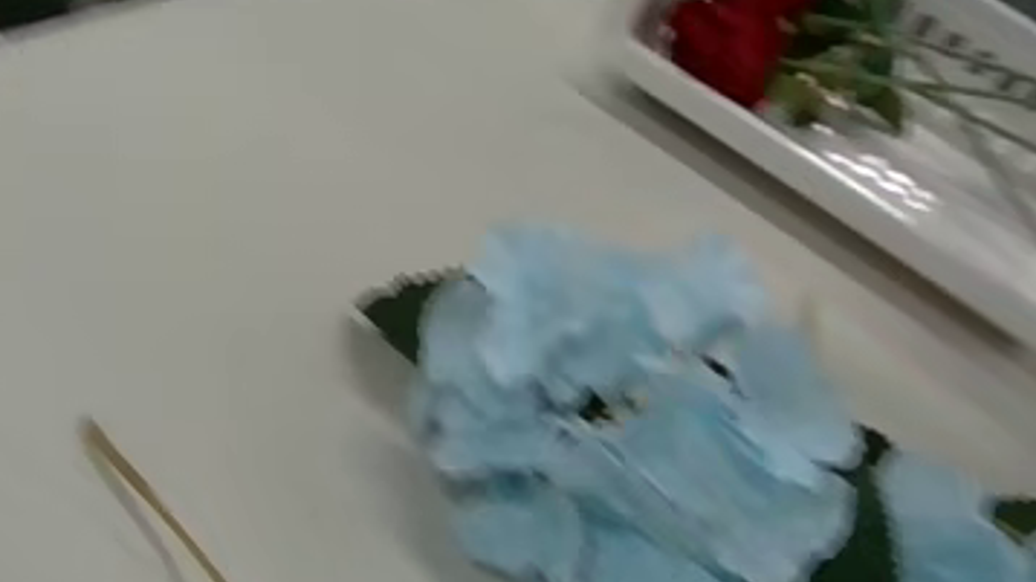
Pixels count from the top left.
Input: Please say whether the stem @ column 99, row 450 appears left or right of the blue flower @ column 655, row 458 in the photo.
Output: Left.
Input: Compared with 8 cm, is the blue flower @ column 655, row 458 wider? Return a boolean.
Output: True
